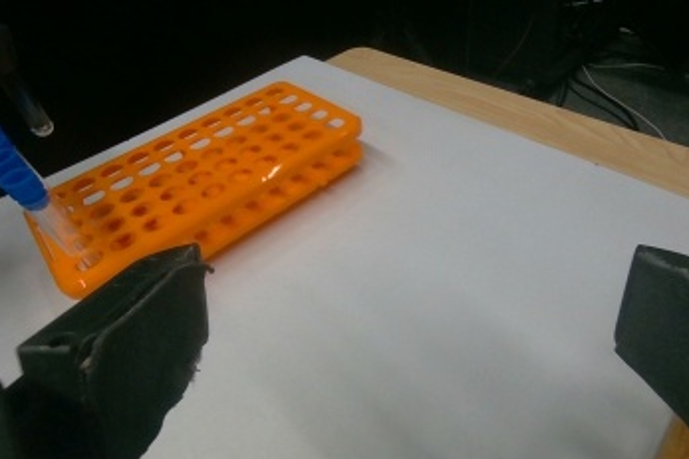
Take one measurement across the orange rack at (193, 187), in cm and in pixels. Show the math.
True size ≈ 24.1 cm
Edges: (46, 262), (354, 115)
Apparent size = sqrt((354 - 46)^2 + (262 - 115)^2) = 341 px
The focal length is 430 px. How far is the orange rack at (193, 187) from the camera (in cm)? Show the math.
Depth = focal length * true size / apparent size = 430 * 24.1 / 341 = 30.4 cm
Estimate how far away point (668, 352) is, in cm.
7.4
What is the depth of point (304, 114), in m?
0.37
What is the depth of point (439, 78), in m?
0.53
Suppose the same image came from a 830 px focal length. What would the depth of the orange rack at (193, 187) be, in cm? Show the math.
Depth = focal length * true size / apparent size = 830 * 24.1 / 341 = 58.7 cm
